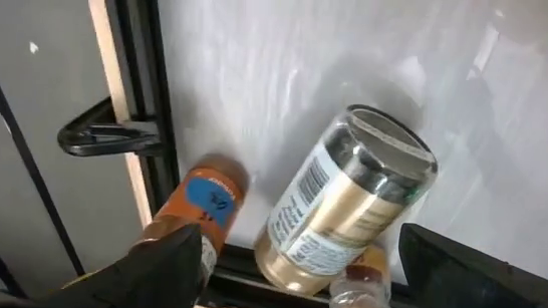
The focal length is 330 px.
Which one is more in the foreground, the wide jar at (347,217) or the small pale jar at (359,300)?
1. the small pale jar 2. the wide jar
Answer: 2.
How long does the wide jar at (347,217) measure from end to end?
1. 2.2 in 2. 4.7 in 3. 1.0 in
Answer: 2.
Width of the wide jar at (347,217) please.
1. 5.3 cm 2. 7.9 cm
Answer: 1.
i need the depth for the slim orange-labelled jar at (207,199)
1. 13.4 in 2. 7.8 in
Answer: 2.
